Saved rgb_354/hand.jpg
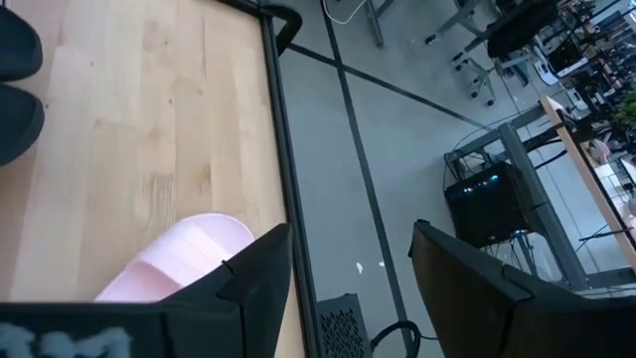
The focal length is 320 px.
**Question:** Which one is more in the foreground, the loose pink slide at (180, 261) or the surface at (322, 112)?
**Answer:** The loose pink slide at (180, 261).

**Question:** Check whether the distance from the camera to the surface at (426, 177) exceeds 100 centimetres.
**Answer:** Yes.

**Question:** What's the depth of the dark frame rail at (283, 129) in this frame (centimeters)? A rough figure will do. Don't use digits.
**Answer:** Fifty-four centimetres.

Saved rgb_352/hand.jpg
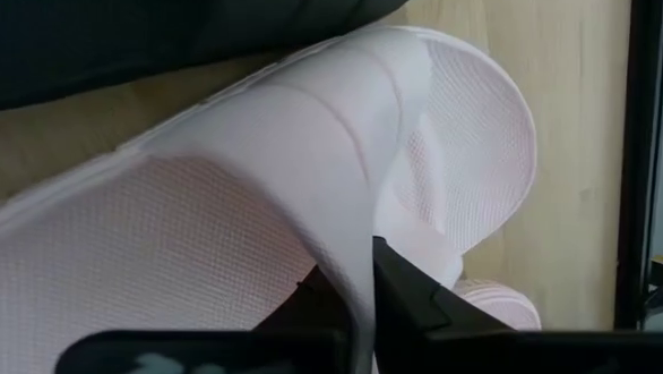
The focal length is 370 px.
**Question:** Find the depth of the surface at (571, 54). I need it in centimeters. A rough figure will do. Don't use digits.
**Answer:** Twenty-four centimetres.

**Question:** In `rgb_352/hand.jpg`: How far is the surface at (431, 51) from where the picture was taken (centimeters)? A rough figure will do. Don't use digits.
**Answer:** Eighteen centimetres.

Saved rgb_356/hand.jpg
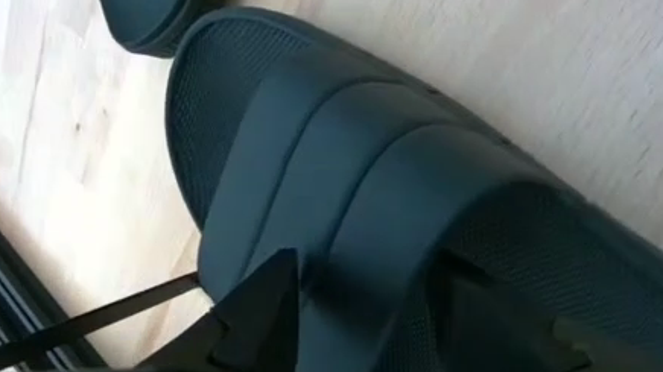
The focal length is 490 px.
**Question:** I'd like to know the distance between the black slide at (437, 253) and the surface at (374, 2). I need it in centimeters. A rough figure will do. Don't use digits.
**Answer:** Fourteen centimetres.

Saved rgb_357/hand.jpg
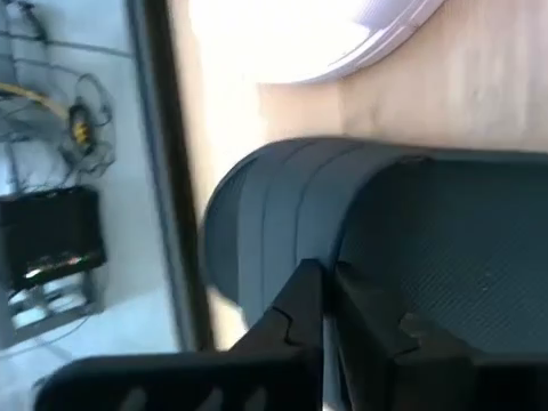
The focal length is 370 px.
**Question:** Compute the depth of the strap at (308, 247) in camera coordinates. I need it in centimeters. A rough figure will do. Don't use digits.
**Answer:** Eleven centimetres.

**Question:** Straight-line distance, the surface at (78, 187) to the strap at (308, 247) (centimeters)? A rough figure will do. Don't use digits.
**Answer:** Two hundred thirty-four centimetres.

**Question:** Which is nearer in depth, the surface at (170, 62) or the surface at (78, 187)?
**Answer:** The surface at (170, 62).

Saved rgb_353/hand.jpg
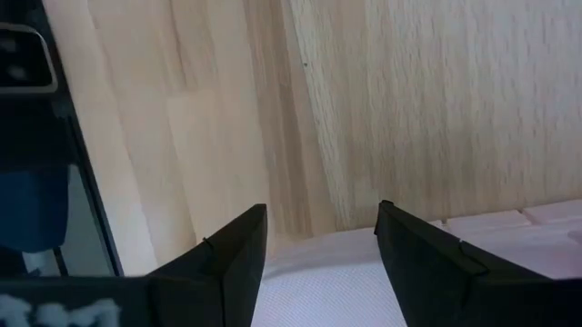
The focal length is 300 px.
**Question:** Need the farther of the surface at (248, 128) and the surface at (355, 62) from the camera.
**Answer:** The surface at (248, 128).

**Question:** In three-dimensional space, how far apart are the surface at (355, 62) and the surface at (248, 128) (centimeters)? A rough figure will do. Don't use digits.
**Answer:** Seven centimetres.

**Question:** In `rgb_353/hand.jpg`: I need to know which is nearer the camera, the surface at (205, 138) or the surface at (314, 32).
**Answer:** The surface at (314, 32).

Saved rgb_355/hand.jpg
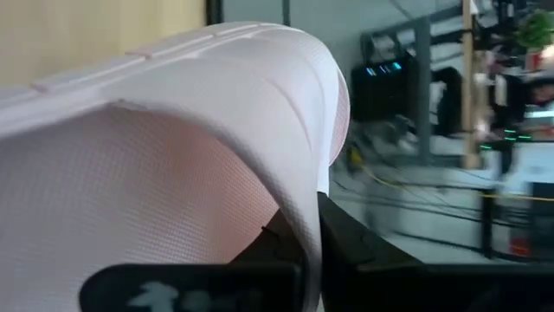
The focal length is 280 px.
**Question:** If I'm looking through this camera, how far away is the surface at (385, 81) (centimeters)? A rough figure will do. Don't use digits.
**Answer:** Two hundred eighteen centimetres.

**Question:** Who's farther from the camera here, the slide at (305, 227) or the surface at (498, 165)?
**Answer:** The surface at (498, 165).

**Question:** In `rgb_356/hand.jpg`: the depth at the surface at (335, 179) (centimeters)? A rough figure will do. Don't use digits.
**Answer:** Eleven centimetres.

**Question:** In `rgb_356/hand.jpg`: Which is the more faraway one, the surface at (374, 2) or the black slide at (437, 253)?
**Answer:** The surface at (374, 2).

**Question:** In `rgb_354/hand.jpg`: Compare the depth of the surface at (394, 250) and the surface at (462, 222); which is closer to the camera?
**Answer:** The surface at (394, 250).

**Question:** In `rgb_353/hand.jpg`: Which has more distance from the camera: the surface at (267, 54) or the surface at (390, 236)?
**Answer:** The surface at (267, 54).

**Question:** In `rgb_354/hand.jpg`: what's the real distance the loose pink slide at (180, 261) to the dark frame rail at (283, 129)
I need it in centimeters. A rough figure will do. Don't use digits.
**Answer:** Twenty-eight centimetres.

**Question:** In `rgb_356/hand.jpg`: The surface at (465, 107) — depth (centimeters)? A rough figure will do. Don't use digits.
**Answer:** Nineteen centimetres.

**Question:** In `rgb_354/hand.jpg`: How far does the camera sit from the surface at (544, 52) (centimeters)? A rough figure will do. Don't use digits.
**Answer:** Three hundred forty-one centimetres.

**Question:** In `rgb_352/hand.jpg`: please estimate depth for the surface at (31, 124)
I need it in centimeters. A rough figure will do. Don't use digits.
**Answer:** Twelve centimetres.

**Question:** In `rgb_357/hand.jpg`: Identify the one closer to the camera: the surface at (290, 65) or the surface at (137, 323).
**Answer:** The surface at (290, 65).

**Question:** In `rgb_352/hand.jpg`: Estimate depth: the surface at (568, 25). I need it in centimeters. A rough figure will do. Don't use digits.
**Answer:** Twenty-four centimetres.

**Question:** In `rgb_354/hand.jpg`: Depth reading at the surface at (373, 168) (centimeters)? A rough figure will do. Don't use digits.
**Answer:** Two hundred six centimetres.

